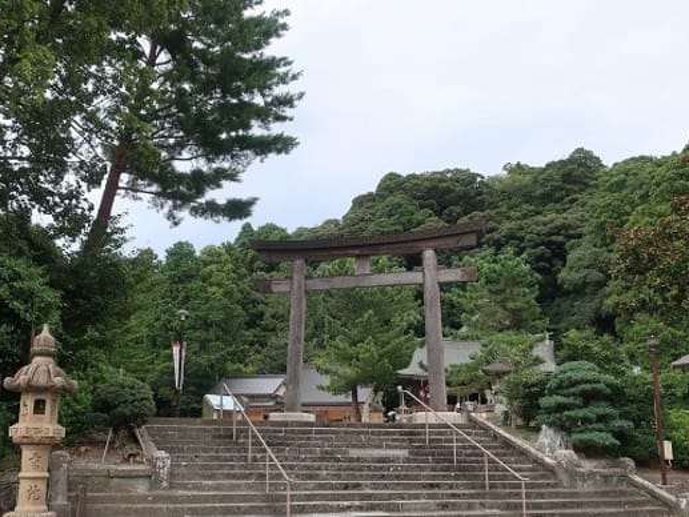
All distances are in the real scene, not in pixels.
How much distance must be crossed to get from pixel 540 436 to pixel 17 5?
37.2ft

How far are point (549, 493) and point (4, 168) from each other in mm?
10781

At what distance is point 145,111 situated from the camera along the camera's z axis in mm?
13139

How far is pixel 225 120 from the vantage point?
1514 cm

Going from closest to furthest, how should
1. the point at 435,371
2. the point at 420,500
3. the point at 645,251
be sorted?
the point at 420,500
the point at 645,251
the point at 435,371

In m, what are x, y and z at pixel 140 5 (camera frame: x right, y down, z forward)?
(-3.40, -4.22, 11.50)

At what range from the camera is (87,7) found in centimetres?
1106

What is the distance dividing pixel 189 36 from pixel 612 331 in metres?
33.4

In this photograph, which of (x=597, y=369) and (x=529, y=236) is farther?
(x=529, y=236)

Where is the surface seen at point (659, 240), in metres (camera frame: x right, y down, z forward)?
(5.62, -0.32, 12.97)

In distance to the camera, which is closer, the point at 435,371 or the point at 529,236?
the point at 435,371

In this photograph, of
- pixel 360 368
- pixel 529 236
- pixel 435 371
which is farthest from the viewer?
pixel 529 236

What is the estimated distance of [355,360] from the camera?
25878 millimetres

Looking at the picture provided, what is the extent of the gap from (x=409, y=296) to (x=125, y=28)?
19.0 metres

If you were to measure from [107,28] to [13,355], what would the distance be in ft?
17.8

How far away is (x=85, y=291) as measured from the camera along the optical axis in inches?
469

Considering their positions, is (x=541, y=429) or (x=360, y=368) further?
(x=360, y=368)

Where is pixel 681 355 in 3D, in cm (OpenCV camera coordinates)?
(1296, 373, 2793)

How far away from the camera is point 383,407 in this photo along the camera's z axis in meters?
33.3

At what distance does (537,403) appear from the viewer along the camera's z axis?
14.3 m

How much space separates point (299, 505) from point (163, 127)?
8.63 meters

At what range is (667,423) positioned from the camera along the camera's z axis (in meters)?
14.3

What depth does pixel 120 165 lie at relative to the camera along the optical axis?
13705 mm
